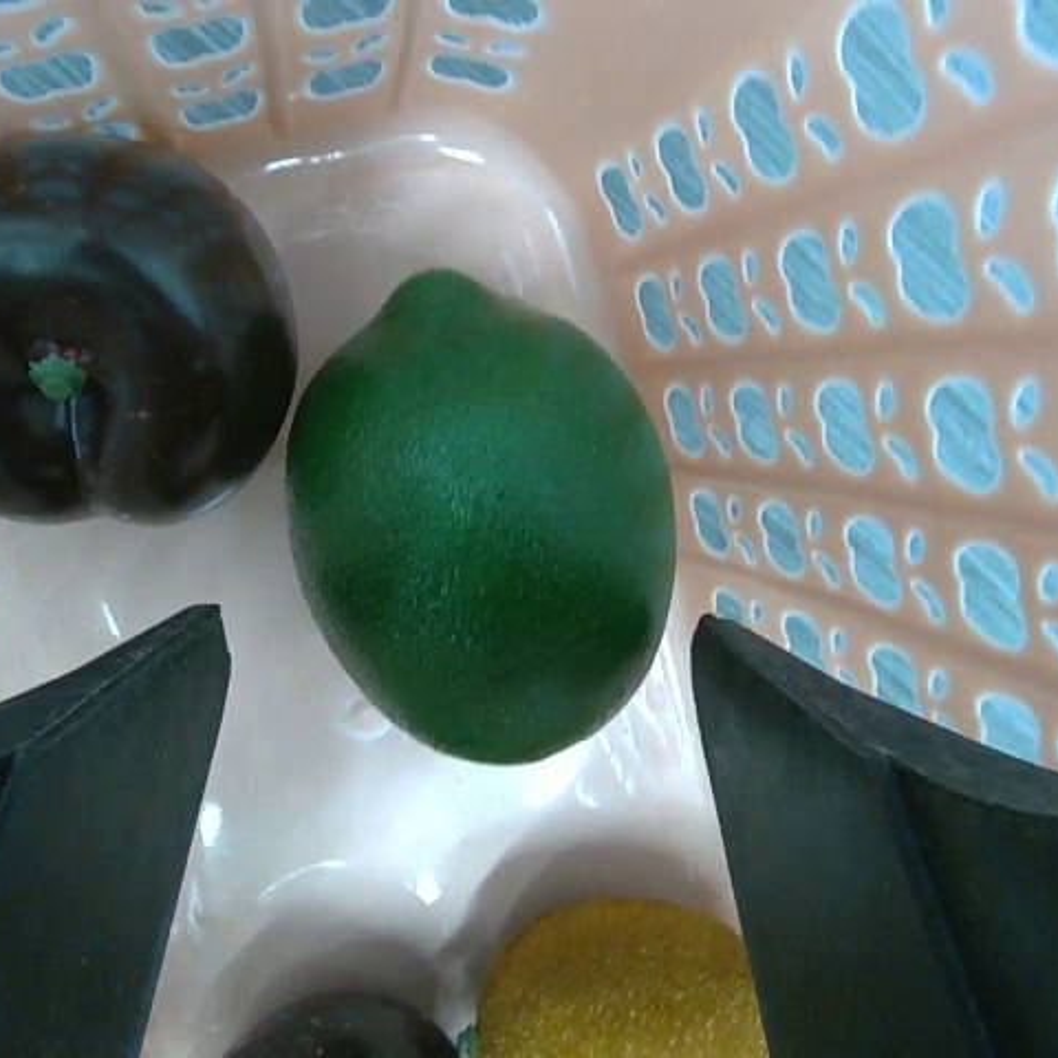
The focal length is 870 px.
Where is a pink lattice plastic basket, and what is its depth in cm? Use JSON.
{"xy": [911, 265], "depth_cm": 10.6}
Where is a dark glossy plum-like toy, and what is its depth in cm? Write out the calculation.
Pixel: (62, 331)
Endpoints: (69, 133), (69, 519)
Size in pixels = 519 - 133 = 386 px
True size ≈ 5.9 cm
Depth = focal length · true size / size in pixels = 870 · 5.9 / 386 = 13.3 cm
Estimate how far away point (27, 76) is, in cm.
12.5
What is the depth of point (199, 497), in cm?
14.6
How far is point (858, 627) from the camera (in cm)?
14.4
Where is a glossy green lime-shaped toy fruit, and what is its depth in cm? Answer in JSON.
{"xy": [481, 519], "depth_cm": 12.8}
